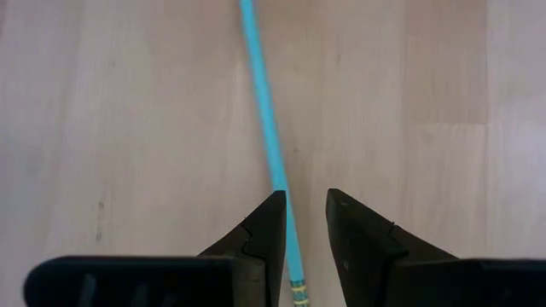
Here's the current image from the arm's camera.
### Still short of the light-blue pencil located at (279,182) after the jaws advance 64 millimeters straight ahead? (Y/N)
N

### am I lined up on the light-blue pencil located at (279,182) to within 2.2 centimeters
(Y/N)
Y

